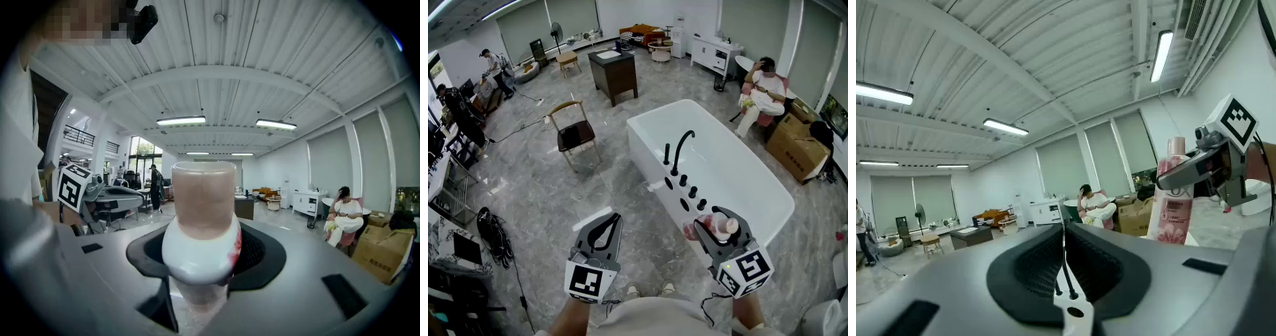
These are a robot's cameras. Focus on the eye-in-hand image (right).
Does the spot at (1003, 93) or the spot at (1113, 105) sit farther from the camera? Use a full sentence. Answer: Depth comparison of the spot at (1003, 93) and the spot at (1113, 105): the farther is the spot at (1113, 105).
Of the spot at (1089, 221) and the spot at (1170, 125), which sits deeper in the scene? Use a full sentence. Answer: Of the spot at (1089, 221) and the spot at (1170, 125), the more remote from the camera is the spot at (1170, 125).
depth of the spot at (1178, 104)
(Unit: m) No need to be exact. Use a full sentence. Answer: From the lens, the spot at (1178, 104) is about 2.7 meters away.
Give me the depth of the spot at (1115, 125). (Unit: m) No need to be exact. Use a full sentence. Answer: The camera sees the spot at (1115, 125) at a depth of 3.4 meters.
Say the depth of the spot at (1116, 76). (Unit: m) No need to be exact. Use a full sentence. Answer: The depth of the spot at (1116, 76) is 2.2 meters.
Taking depth into account, what's the distance between the spot at (1178, 104) and the spot at (1113, 105), in m? No need to be exact. Use a full sentence. Answer: The real-world distance between the spot at (1178, 104) and the spot at (1113, 105) is approximately 1.8 meters.
need distance the spot at (1116, 76) to the spot at (1115, 125)
(Unit: m) No need to be exact. Use a full sentence. Answer: Between the spot at (1116, 76) and the spot at (1115, 125), the distance is 1.4 meters.
Between the spot at (1170, 125) and the spot at (1089, 221), how far is it, in m? No need to be exact. Use a full sentence. Answer: As the crow flies, the spot at (1089, 221) to the spot at (1170, 125) is 3.1 meters.
